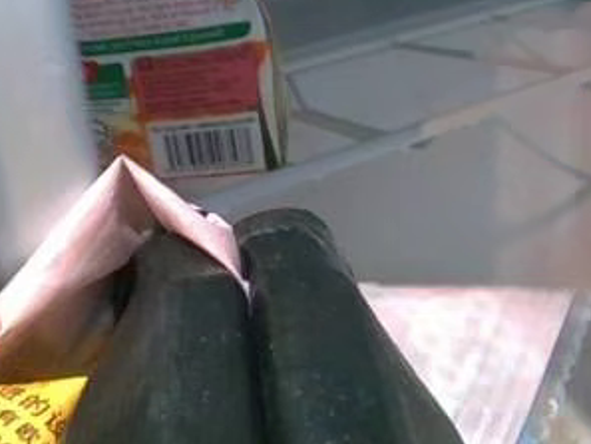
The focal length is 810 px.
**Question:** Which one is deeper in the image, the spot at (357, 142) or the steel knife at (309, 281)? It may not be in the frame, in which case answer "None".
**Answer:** None

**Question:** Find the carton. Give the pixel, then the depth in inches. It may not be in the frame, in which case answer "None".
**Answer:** (162, 14), 6.7 inches

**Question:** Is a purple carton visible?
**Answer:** no

